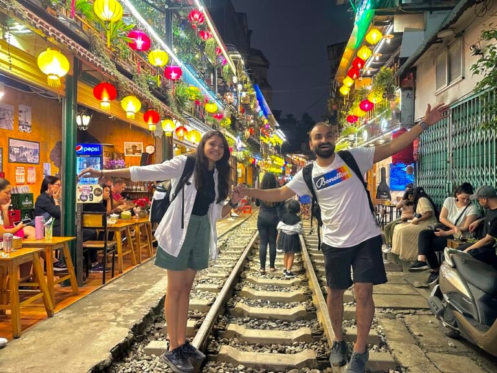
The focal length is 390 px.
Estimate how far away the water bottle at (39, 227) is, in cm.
594.9
